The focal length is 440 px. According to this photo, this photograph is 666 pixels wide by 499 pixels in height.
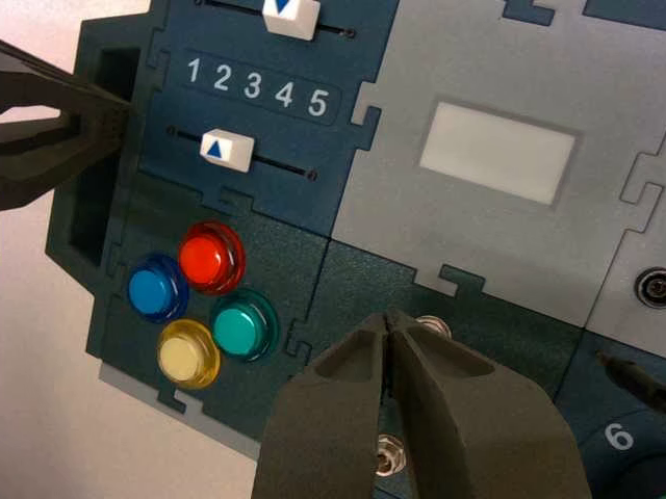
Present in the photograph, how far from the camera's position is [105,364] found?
0.230 meters

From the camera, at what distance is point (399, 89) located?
0.165 m

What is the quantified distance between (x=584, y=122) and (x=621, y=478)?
0.125 m

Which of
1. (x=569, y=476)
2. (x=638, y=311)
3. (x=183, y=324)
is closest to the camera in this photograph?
(x=569, y=476)

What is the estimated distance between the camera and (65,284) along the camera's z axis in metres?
0.347

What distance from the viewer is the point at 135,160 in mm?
209

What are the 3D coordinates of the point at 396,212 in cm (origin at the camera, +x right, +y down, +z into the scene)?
(2.5, -1.4, 17.0)

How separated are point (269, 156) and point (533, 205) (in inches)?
4.13

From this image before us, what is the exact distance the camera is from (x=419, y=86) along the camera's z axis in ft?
0.531

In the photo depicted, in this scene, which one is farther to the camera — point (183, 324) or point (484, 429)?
point (183, 324)

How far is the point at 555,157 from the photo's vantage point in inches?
5.85

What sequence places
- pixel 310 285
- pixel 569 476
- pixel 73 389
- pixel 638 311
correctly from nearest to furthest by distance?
pixel 569 476, pixel 638 311, pixel 310 285, pixel 73 389

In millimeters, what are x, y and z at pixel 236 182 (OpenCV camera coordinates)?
(-41, -29, 192)

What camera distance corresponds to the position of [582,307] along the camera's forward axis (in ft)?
0.492

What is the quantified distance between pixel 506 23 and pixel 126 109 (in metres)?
0.164

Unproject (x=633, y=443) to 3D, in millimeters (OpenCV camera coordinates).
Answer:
(106, 69, 149)

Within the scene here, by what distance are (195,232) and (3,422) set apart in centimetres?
33.2

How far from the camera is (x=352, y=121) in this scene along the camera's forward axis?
0.563ft

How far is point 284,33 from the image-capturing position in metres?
0.172

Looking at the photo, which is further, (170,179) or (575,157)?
(170,179)

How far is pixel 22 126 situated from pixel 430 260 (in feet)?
0.581

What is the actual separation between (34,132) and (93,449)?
0.274 m

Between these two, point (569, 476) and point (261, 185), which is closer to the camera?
point (569, 476)
